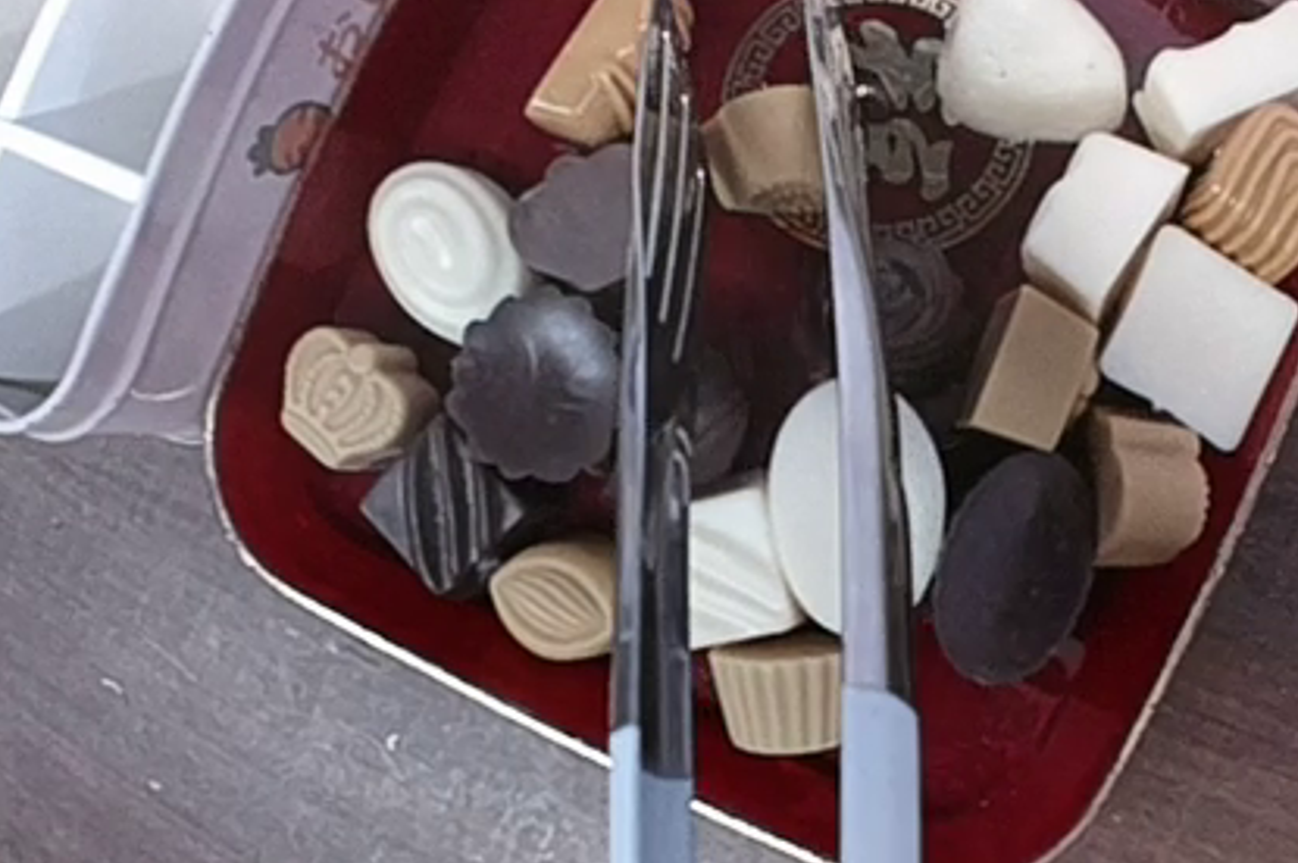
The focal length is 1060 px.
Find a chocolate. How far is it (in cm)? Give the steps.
Position in the image: (1018, 573)
Endpoints: (989, 683), (1046, 455)
Size in pixels = √((1046 - 989)² + (683 - 455)²) = 235 px
Physical size ≈ 3.6 cm
Depth = focal length × physical size / size in pixels = 1060 × 3.6 / 235 = 16.2 cm
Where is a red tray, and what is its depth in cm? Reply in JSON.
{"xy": [1024, 761], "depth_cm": 18.0}
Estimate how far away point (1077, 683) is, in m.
0.176
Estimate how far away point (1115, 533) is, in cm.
15.5
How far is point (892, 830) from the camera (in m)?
0.092
